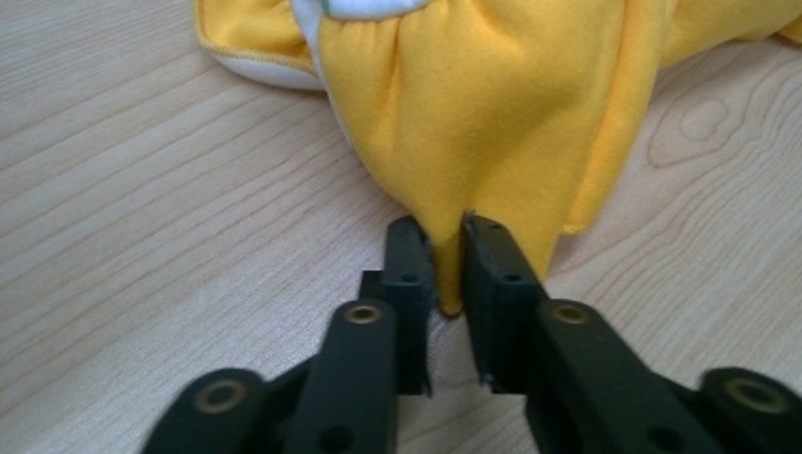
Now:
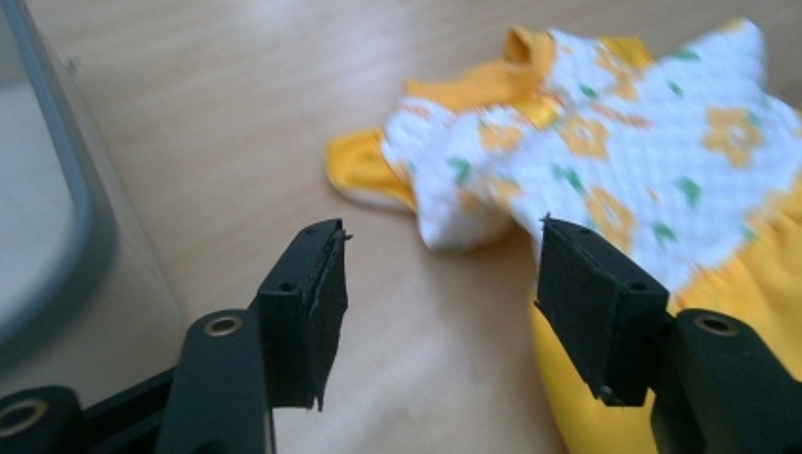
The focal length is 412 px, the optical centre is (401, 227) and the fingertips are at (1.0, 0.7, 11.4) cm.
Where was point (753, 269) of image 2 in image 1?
out of view
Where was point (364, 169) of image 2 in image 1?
[259, 23]
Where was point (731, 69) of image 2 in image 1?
out of view
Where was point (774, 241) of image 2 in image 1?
out of view
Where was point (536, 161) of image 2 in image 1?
out of view
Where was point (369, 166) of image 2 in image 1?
[267, 19]
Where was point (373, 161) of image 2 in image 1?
[273, 12]
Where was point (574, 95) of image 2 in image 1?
out of view
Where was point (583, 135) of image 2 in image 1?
out of view
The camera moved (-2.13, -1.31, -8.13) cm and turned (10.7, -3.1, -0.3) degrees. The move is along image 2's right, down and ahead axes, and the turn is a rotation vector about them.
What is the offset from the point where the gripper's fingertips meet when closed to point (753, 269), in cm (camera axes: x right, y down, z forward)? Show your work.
Same point in image 1: out of view, so can't triangulate
Estimated depth ~ 17.5 cm
Right of the camera = (x - centre x) * depth / focal length = (753 - 401) * 17.5 / 412 = 15.0 cm
Down from the camera = (y - centre y) * depth / focal length = (269 - 227) * 17.5 / 412 = 1.8 cm
From the fingertips = (right, down, depth) - fingertips = (15.0, 1.8, 17.5) - (1.0, 0.7, 11.4) = (14.0, 1.1, 6.1) cm
Between the fingers? no
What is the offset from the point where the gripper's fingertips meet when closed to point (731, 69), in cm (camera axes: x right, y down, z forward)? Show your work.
Same point in image 1: out of view, so can't triangulate
Estimated depth ~ 20.0 cm
Right of the camera ~ 16.2 cm
Down from the camera ~ -7.8 cm
From the fingertips = (right, down, depth) - fingertips = (16.2, -7.8, 20.0) - (1.0, 0.7, 11.4) = (15.2, -8.5, 8.6) cm
Between the fingers? no
